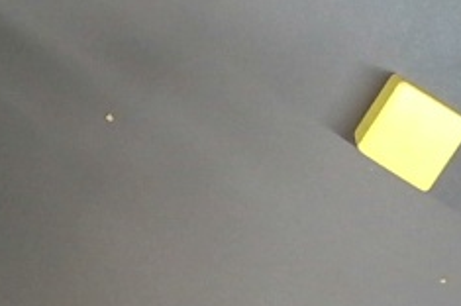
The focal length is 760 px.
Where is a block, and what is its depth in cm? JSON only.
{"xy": [416, 134], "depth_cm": 44.3}
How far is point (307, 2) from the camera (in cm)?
48.5
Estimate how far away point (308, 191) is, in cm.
49.8
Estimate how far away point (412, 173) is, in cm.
44.5
